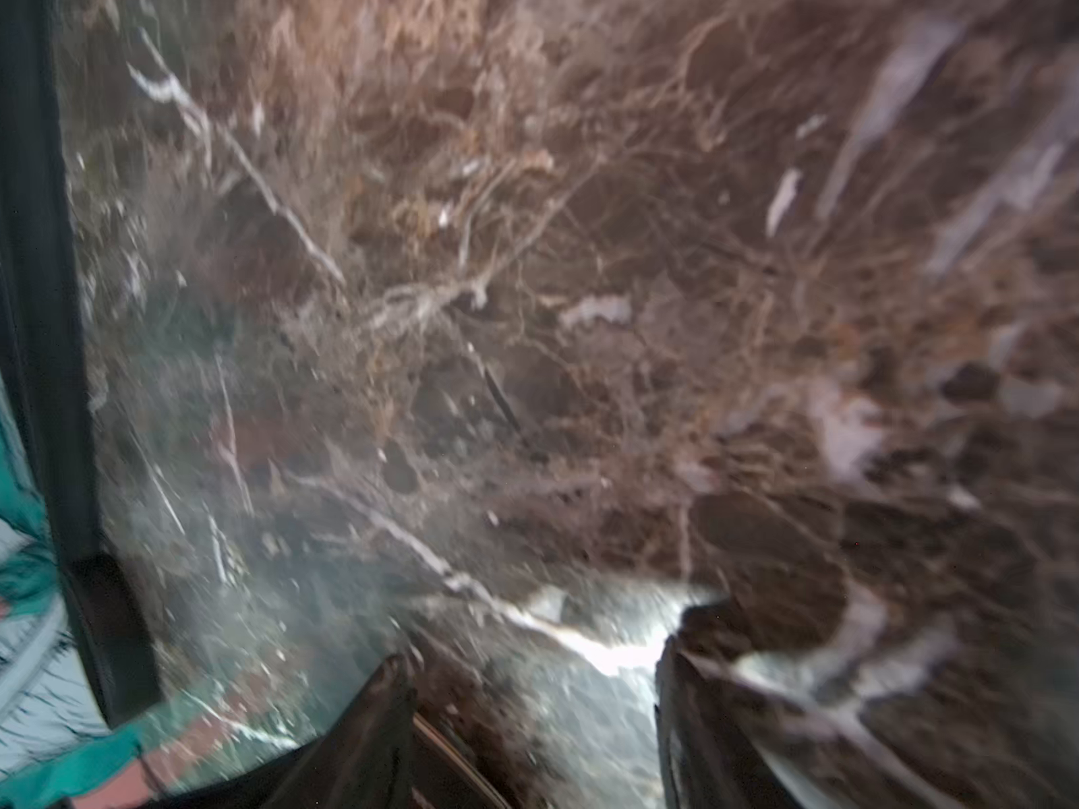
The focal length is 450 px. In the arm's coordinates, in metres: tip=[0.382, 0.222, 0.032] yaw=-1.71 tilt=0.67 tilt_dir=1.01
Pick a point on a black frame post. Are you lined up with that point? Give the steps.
Black frame post: pixel (27, 280)
Spot straight below the gripper: (576, 627)
Gap right in the image ≈ -0.410 m
Gap up in the image ≈ 0.087 m
Image right, in the arm's axes = (cos(yaw), sin(yaw)) = (cos(-1.71), sin(-1.71)) = (-0.139, -0.990)
Image up, in the arm's axes = (-sin(yaw), cos(yaw)) = (0.990, -0.139)
Move = gap right × image right + gap up × image up = -0.410 × (-0.139, -0.990) + 0.087 × (0.990, -0.139) = (0.143, 0.394) m
Goal = tip + move = (0.382, 0.222) + (0.143, 0.394) = (0.525, 0.616) m
Distance to move = √(0.143² + 0.394²) = 0.419 m
Lined up (within 0.02 m)? 0.419 ≥ 0.02, so no
